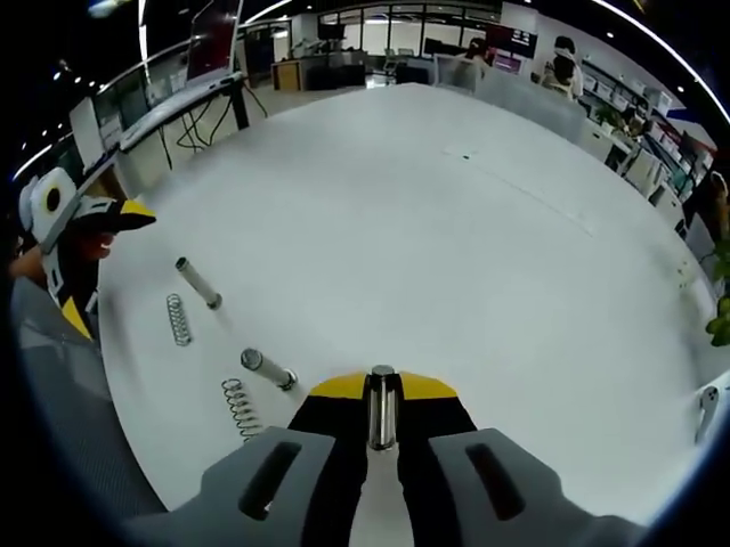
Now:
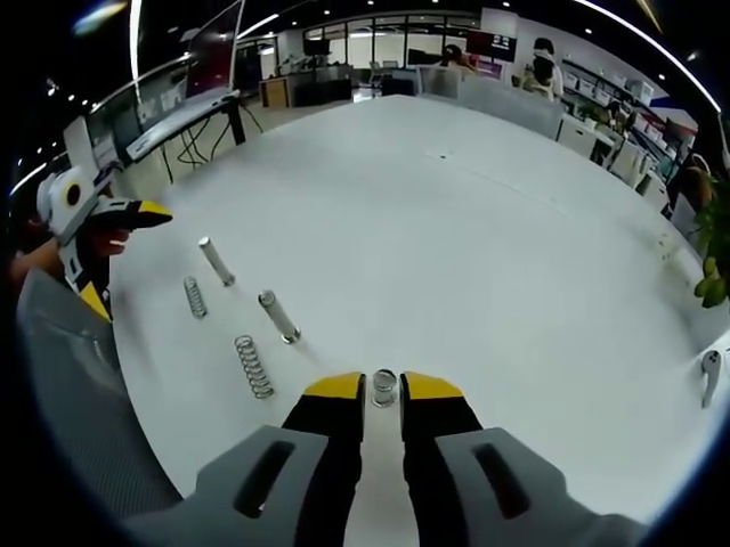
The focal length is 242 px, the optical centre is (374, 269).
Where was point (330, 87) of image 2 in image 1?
[343, 72]
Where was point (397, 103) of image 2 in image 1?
[411, 92]
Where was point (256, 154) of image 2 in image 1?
[257, 141]
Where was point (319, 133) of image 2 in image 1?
[327, 121]
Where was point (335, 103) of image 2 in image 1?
[348, 88]
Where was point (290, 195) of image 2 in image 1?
[288, 191]
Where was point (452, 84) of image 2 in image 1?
[470, 77]
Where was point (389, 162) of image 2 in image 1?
[401, 157]
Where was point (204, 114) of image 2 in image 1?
[203, 97]
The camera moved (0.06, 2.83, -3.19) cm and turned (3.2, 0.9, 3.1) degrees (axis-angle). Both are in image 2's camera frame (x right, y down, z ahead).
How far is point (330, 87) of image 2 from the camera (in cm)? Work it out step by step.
In image 1: (343, 72)
Lens distortion: too large to triangulate
Depth ≈ 370.2 cm
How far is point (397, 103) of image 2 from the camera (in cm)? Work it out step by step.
In image 1: (411, 92)
Lens distortion: too large to triangulate
Depth ≈ 76.7 cm
